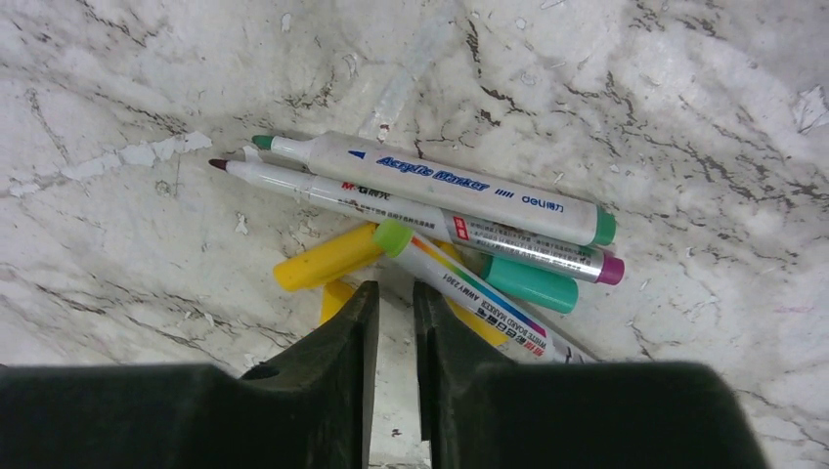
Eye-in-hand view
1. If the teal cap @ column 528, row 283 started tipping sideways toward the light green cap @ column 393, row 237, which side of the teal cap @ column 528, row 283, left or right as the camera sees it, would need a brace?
Left.
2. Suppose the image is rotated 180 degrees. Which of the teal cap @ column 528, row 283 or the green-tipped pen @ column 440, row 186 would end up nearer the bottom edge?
The green-tipped pen.
